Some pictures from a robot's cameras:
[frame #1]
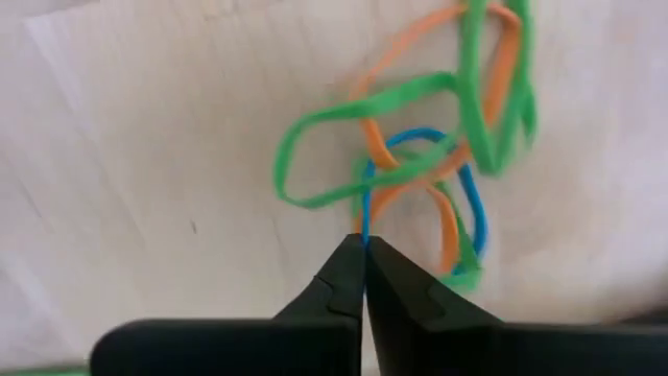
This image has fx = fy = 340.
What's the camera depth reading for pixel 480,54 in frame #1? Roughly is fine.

5 inches

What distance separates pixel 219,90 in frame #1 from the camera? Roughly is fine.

4 inches

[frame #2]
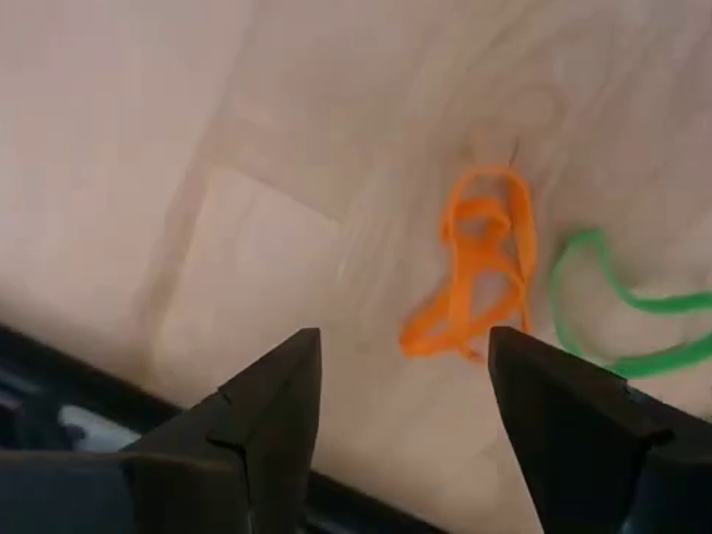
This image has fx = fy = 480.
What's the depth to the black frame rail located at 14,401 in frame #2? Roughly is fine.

8 inches

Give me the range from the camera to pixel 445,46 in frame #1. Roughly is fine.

5 inches

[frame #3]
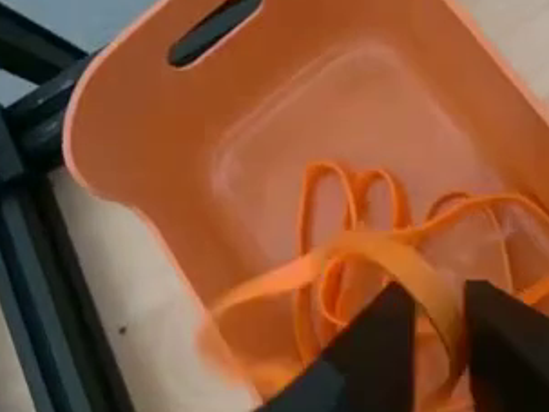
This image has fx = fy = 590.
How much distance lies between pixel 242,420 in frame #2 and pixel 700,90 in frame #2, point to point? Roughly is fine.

6 inches

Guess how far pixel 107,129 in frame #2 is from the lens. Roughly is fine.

6 inches

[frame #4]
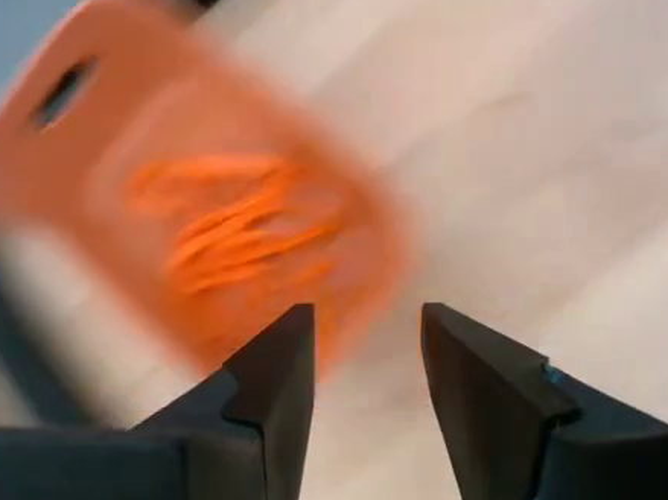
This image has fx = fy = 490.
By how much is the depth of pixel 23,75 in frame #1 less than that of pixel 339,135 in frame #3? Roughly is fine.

4 inches

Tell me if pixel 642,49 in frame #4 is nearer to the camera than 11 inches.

yes

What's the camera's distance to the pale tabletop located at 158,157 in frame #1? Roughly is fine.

4 inches

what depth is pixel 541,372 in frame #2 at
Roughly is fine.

3 inches

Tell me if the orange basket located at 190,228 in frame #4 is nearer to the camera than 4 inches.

no

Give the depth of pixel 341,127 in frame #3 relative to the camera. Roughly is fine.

8 inches

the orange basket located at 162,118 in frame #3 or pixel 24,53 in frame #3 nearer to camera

the orange basket located at 162,118 in frame #3

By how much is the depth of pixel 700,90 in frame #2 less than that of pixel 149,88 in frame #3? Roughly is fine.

2 inches

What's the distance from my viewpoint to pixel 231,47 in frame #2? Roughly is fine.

6 inches

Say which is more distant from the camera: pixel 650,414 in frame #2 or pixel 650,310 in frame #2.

pixel 650,310 in frame #2

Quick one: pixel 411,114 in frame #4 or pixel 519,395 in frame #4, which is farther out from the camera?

pixel 411,114 in frame #4

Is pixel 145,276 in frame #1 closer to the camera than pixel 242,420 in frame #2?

no

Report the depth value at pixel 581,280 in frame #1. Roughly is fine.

7 inches

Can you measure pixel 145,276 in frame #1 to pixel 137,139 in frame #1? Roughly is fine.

2 inches

